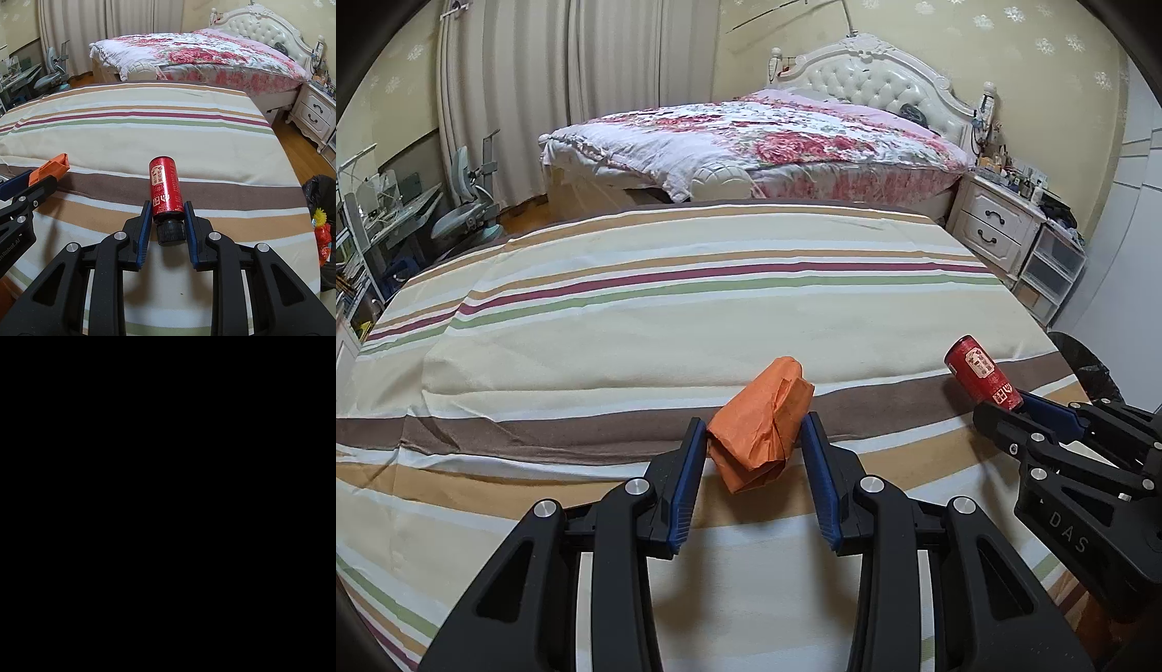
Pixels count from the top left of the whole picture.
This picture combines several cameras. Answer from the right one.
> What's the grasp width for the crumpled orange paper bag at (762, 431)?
3.2 centimetres.
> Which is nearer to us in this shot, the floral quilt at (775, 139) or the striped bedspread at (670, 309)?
The striped bedspread.
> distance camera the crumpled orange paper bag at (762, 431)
10.9 centimetres.
